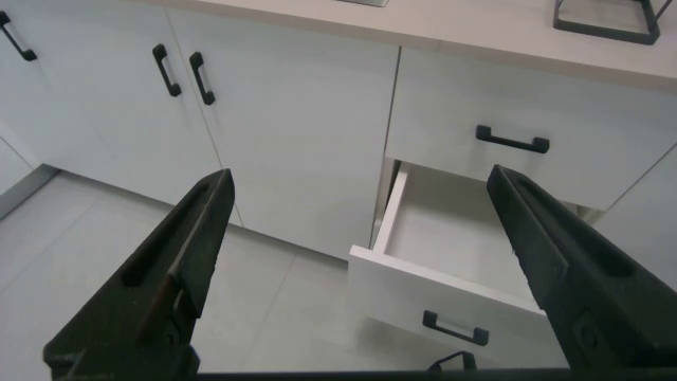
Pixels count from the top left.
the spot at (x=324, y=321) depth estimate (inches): 38.8
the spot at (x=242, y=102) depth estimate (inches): 25.8
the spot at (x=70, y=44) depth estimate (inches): 27.5
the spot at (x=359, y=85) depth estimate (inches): 21.4
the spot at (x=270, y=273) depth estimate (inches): 42.2
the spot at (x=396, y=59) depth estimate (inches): 19.4
